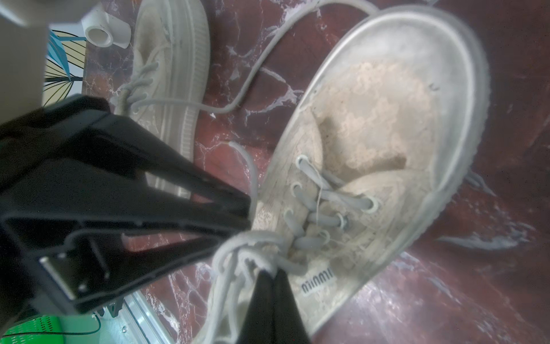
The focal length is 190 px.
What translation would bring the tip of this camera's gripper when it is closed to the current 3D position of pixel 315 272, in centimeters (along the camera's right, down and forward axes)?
(2.5, 0.4, 1.4)

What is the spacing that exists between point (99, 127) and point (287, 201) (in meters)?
0.101

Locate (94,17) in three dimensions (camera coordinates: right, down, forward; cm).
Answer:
(-26.1, -21.1, 28.7)

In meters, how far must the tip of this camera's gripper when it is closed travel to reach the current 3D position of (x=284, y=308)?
0.027

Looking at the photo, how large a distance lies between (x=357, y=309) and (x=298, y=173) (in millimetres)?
110

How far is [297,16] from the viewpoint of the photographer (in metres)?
0.165

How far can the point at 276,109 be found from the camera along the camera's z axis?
0.180 m

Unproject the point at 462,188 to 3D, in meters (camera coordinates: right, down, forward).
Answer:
(0.113, 0.011, 0.114)

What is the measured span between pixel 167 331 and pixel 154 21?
0.372 m

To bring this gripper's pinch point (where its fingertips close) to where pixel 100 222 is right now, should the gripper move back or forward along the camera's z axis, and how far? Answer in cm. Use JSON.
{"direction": "back", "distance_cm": 3.1}

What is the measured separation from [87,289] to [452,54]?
173mm

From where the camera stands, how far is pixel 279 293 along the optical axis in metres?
0.077

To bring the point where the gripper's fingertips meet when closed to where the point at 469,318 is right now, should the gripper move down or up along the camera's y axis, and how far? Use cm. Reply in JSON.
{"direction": "down", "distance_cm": 3.0}

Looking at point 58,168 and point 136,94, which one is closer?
point 58,168

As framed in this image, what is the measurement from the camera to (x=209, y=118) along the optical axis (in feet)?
0.747

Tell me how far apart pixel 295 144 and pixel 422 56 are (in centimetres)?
6.8

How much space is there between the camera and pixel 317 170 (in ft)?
0.357

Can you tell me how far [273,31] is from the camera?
0.180 metres

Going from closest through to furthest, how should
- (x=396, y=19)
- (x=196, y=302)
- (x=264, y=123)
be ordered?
(x=396, y=19) → (x=264, y=123) → (x=196, y=302)

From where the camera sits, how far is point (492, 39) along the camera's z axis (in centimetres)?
10.6

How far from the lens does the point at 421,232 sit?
0.097 metres

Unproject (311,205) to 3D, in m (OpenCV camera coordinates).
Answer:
(0.022, 0.018, 0.105)

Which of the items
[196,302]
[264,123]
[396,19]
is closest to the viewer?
[396,19]

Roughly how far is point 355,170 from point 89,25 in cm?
40.9

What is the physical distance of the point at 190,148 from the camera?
23.7 cm

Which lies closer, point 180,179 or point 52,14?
point 52,14

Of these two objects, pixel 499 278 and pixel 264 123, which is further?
pixel 264 123
